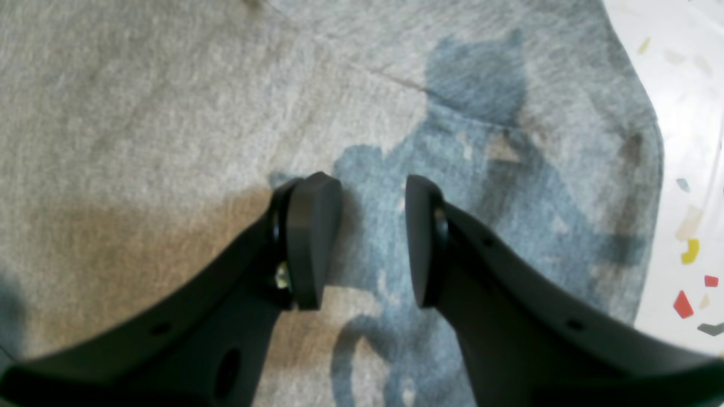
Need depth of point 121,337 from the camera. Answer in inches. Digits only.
2.1
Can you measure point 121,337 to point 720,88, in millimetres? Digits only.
240
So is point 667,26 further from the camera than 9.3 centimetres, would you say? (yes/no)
yes
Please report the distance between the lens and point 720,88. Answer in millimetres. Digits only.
141
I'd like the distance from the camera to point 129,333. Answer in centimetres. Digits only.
5.3
